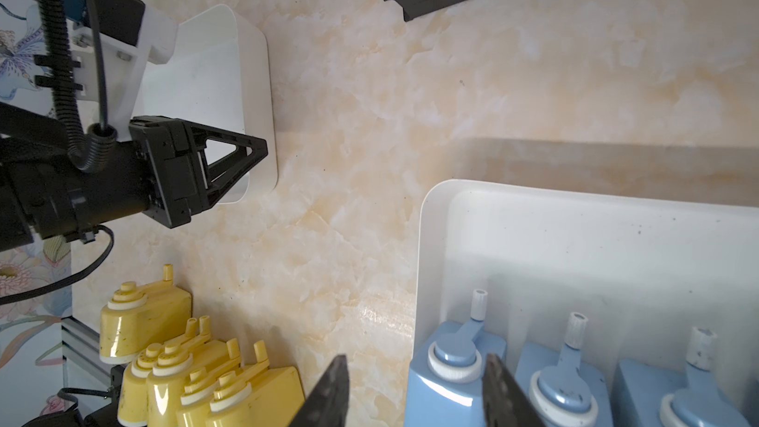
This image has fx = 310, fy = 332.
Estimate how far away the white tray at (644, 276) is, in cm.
19.4
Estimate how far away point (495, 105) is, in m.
0.243
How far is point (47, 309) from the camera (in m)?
0.616
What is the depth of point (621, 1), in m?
0.205
